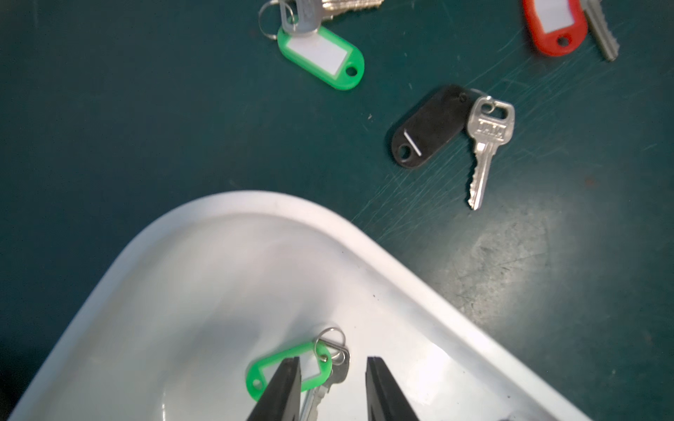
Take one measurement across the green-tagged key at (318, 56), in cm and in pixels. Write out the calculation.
Physical size ≈ 2.2 cm
Edges: (309, 72), (333, 33)
Size in the image = √((333 − 309)² + (72 − 33)²) = 46 px
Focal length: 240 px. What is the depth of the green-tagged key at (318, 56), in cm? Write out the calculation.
Depth = focal length × physical size / size in the image = 240 × 2.2 / 46 = 11.5 cm
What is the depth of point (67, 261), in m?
0.13
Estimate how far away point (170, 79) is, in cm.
12.3
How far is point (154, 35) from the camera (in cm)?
12.2
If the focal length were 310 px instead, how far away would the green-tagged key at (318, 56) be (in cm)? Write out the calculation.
Depth = focal length × physical size / size in the image = 310 × 2.2 / 46 = 14.8 cm
